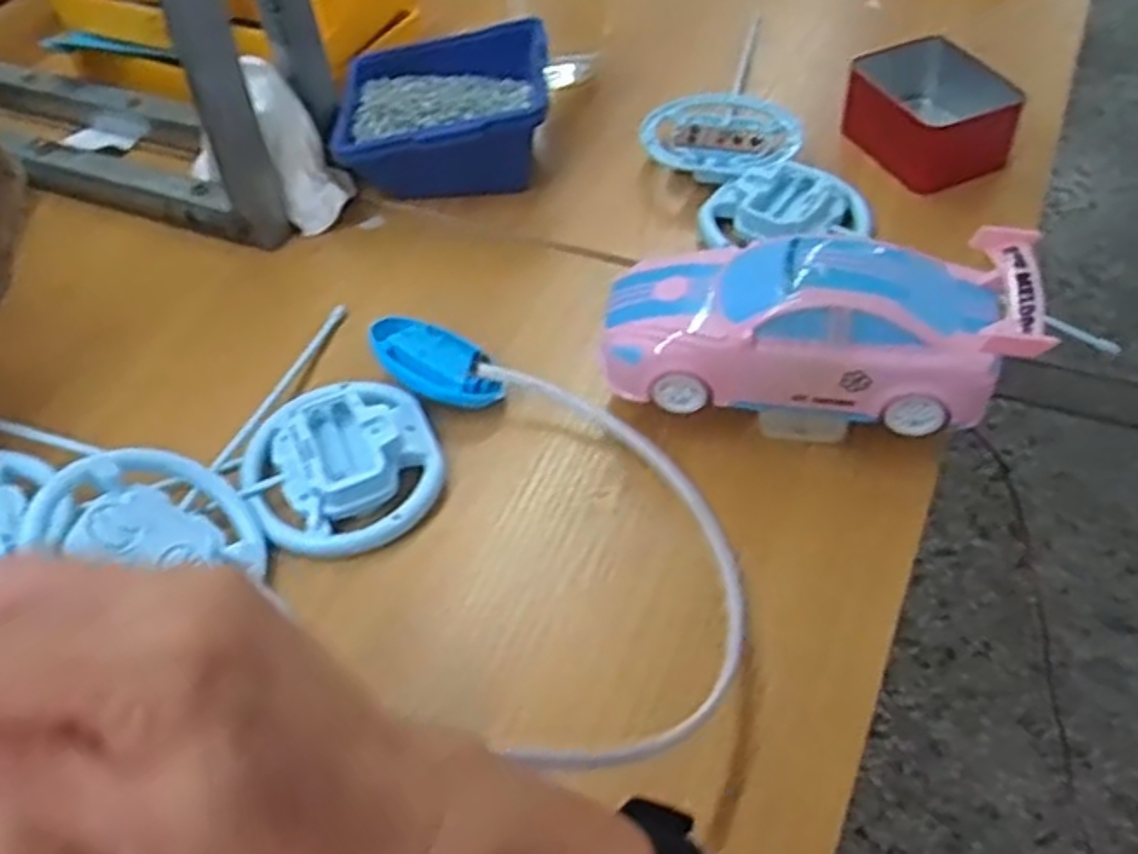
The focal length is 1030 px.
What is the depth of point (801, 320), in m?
0.476
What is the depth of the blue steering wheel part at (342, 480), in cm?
53.0
